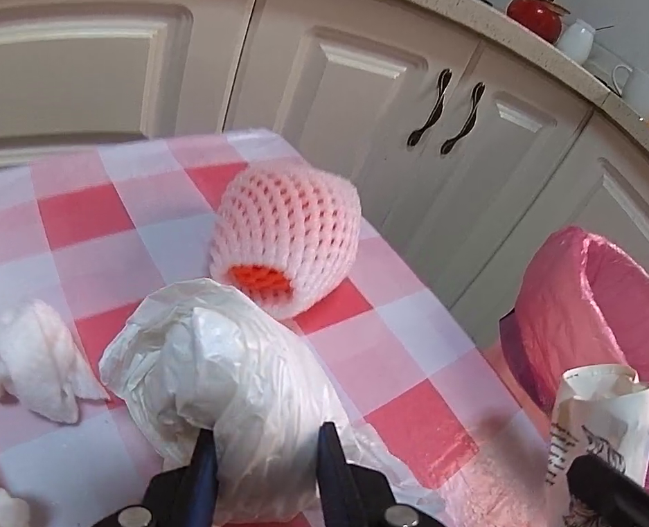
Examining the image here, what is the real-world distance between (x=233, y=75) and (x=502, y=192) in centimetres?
53.1

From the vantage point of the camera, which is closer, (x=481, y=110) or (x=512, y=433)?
(x=512, y=433)

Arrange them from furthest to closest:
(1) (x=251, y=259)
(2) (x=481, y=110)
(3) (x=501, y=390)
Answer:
(2) (x=481, y=110) → (3) (x=501, y=390) → (1) (x=251, y=259)

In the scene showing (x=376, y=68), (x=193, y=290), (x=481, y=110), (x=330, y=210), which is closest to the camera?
(x=193, y=290)

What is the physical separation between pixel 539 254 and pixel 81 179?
0.37 meters

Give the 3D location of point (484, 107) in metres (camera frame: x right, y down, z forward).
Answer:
(0.246, -0.242, 0.590)

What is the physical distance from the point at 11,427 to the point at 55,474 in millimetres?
31

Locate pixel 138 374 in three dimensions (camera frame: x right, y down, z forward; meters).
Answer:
(-0.058, 0.034, 0.121)

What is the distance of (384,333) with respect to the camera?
0.865ft

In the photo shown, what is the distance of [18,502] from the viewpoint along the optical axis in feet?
0.32

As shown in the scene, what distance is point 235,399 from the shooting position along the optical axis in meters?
0.11

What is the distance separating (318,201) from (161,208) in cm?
11.8

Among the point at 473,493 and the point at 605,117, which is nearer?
the point at 473,493

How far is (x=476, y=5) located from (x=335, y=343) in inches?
17.62

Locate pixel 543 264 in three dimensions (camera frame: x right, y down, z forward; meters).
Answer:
(0.178, -0.005, 0.316)

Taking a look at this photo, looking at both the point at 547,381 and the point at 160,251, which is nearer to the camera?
the point at 160,251

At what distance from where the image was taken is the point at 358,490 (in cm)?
8.5

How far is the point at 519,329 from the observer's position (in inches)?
13.07

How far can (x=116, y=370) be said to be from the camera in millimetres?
123

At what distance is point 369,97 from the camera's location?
1.747 ft

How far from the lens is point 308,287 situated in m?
0.20

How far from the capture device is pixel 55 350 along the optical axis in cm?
14.5

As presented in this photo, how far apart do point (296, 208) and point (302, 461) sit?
135 mm
